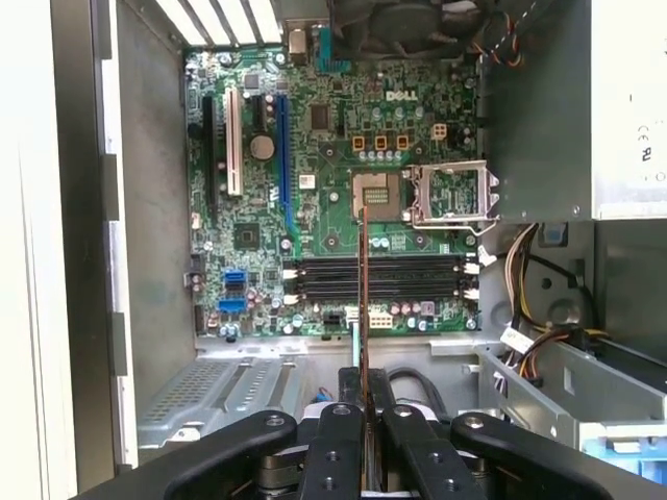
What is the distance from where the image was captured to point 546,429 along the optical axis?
24.4 cm

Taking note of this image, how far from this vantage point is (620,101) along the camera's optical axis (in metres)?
0.205

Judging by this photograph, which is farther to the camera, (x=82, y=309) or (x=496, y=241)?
(x=496, y=241)

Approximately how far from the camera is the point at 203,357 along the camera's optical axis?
364mm

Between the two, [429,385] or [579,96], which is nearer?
[579,96]

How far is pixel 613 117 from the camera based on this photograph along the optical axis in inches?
8.11

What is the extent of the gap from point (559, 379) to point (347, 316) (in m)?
0.170

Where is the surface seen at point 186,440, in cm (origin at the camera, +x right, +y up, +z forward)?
(-7.7, -9.7, 21.4)

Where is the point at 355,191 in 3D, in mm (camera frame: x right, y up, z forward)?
(18, 53, 347)

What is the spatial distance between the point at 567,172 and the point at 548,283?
6.42 inches

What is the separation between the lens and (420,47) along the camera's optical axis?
0.280 m

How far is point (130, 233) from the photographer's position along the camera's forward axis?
0.257 metres

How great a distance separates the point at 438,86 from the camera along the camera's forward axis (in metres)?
0.336

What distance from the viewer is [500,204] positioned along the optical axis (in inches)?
12.71

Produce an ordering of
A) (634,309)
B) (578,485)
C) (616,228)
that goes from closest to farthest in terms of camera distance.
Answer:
(578,485)
(634,309)
(616,228)

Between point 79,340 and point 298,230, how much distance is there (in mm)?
190

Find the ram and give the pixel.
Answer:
(364, 302)

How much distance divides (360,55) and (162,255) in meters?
0.203
